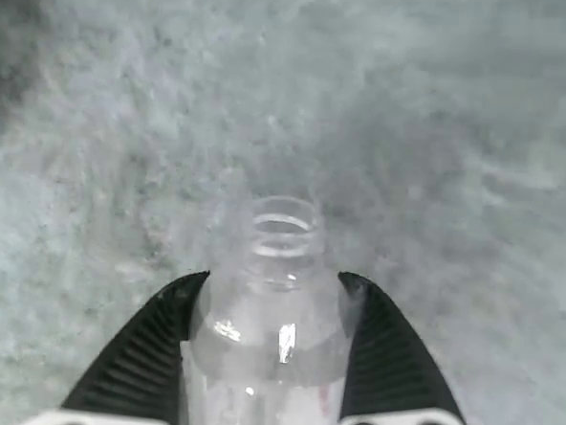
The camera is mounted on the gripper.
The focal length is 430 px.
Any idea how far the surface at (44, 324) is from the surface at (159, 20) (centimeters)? 11.5 cm
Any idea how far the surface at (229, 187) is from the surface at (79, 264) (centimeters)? 6.0 cm
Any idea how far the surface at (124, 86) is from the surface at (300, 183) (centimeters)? 5.6 cm
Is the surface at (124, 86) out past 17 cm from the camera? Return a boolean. false
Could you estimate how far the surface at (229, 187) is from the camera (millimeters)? 131 mm
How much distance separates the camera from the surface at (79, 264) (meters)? 0.147 m
